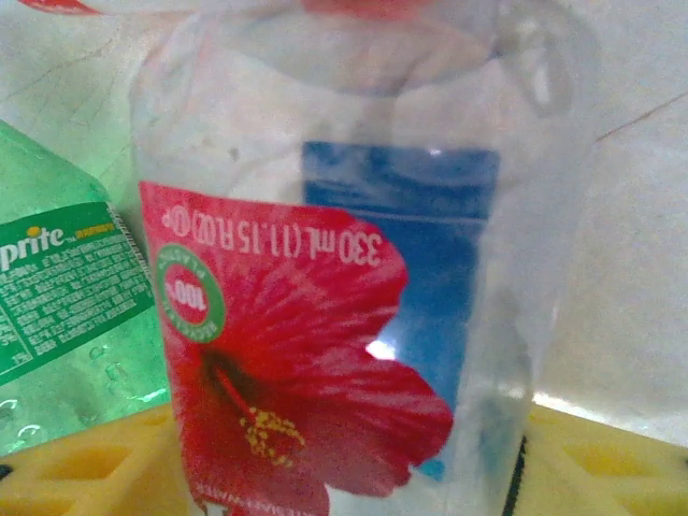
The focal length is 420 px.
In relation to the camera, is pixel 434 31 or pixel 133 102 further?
pixel 133 102

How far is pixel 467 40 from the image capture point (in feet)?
0.250

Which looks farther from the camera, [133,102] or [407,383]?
[133,102]

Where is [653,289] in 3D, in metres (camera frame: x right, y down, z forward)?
(0.061, 0.006, 0.081)

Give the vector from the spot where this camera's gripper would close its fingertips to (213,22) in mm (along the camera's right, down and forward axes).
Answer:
(-30, -89, 2)

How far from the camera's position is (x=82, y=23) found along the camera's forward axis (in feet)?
0.375

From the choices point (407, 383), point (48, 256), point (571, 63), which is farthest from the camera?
point (48, 256)

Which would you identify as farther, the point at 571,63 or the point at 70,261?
the point at 70,261

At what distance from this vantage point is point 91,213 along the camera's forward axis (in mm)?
106

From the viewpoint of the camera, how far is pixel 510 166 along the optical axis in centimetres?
8.0

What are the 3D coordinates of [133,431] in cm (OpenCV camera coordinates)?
(-3.6, 3.0, 7.4)

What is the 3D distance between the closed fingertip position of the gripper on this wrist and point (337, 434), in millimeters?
38

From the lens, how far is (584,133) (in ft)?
0.253

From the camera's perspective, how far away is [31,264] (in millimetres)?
92

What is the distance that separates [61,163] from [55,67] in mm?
35

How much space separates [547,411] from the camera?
0.080 m

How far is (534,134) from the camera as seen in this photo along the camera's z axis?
0.258ft

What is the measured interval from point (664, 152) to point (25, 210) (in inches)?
5.08

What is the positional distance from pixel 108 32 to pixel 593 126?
120 mm

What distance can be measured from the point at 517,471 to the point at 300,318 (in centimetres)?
5.1

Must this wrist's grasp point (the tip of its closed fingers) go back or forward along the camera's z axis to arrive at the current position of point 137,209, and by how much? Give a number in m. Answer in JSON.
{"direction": "forward", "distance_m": 0.037}

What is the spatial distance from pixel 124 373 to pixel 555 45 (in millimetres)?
117

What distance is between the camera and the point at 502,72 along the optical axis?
7.7 cm

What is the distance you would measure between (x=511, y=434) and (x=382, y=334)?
0.040m

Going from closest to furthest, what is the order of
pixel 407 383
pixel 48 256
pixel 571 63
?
pixel 407 383 → pixel 571 63 → pixel 48 256

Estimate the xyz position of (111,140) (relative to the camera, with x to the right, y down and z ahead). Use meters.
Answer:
(-0.068, -0.035, 0.124)

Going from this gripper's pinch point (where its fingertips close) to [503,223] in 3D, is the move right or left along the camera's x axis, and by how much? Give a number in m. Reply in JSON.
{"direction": "right", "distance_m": 0.031}
